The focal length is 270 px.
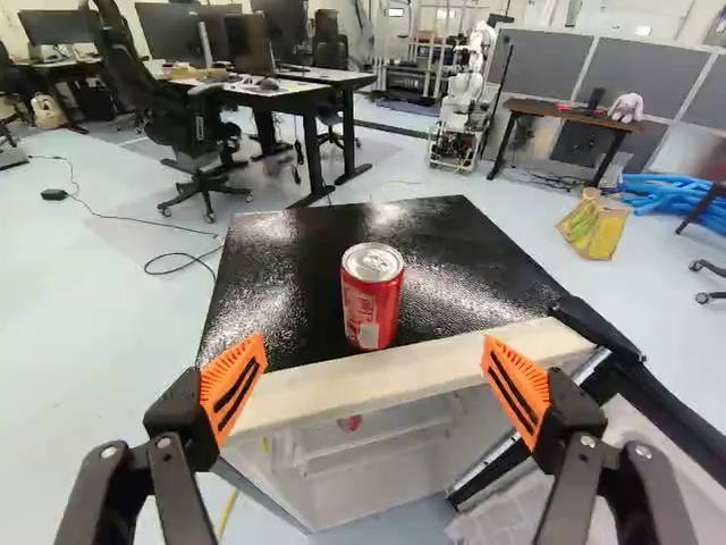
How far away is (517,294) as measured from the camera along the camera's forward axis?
364 millimetres

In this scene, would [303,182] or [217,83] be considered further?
[303,182]

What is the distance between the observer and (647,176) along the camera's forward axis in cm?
246.5

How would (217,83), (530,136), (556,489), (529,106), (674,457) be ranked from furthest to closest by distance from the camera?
(530,136) → (529,106) → (217,83) → (674,457) → (556,489)

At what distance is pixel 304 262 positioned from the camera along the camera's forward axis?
396mm

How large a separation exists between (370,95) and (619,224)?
5087 millimetres

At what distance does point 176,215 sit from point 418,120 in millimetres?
3821

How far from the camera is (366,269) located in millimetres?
240

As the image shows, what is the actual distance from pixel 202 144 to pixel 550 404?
208.1 centimetres

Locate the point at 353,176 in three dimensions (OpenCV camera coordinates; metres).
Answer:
(-0.195, -1.034, 2.580)

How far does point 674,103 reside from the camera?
2179 mm

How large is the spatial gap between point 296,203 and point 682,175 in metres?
3.462

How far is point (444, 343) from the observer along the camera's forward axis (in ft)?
0.984

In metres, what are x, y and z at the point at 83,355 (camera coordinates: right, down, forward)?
(-1.231, 0.300, 1.116)

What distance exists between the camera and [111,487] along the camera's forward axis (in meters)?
0.088

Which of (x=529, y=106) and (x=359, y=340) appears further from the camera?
(x=529, y=106)

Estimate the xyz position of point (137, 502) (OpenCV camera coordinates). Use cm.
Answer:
(-9.2, 8.5, 10.2)

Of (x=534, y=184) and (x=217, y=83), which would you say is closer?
(x=217, y=83)

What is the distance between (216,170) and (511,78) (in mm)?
2964

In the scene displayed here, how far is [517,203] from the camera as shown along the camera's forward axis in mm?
2363

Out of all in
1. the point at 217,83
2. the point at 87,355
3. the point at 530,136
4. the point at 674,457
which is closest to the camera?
the point at 674,457

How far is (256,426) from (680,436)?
404mm

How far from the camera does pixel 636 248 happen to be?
6.333 ft
